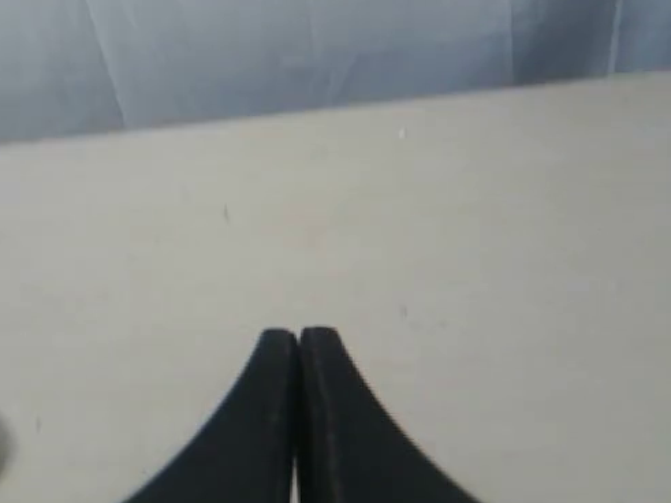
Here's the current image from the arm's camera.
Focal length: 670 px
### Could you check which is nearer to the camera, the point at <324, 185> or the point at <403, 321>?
The point at <403, 321>.

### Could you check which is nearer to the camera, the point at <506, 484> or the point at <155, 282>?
The point at <506, 484>.

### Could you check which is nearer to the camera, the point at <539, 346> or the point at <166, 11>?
The point at <539, 346>.

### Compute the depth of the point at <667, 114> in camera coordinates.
Around 0.624 meters.

